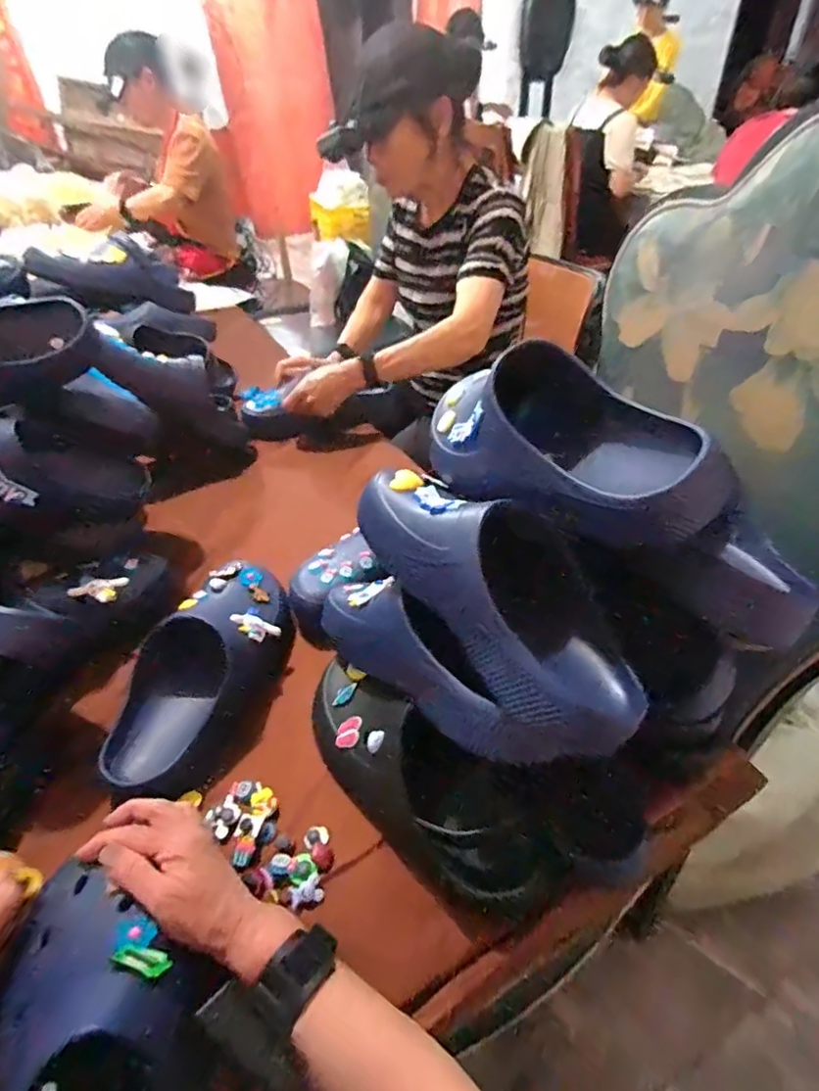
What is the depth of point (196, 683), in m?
0.557
